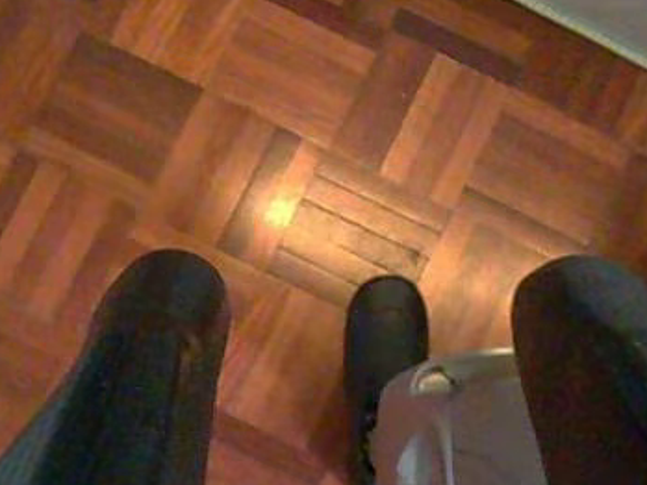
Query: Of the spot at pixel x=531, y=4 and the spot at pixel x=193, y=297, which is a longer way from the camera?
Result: spot at pixel x=531, y=4
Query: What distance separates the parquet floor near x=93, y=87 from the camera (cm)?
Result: 66
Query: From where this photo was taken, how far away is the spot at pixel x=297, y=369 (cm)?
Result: 64
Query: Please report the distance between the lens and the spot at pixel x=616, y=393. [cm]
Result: 8
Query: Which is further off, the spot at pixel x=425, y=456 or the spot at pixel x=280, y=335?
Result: spot at pixel x=280, y=335
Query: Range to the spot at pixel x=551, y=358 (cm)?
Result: 10
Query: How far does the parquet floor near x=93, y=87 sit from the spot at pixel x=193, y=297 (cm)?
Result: 61
